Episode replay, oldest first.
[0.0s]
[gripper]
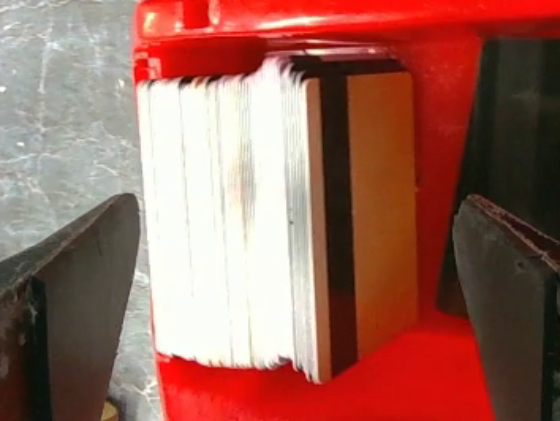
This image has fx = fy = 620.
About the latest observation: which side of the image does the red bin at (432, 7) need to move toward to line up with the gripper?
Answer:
Left.
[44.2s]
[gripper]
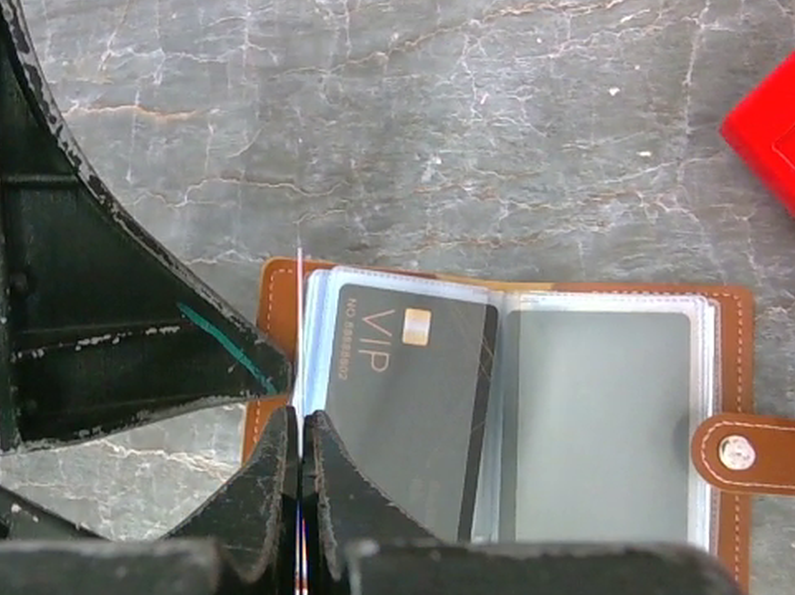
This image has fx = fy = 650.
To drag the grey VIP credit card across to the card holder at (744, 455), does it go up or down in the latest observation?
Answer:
Down.
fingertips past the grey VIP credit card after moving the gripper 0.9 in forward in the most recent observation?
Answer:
No.
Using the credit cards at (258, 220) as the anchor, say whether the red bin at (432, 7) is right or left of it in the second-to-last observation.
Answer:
Right.
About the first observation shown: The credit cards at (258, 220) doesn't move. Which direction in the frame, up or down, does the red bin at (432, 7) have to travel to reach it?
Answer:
Down.
